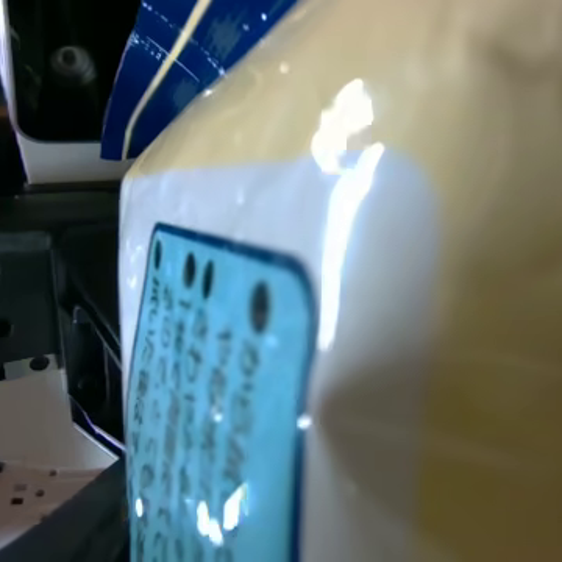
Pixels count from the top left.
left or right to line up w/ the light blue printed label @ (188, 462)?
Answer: Left
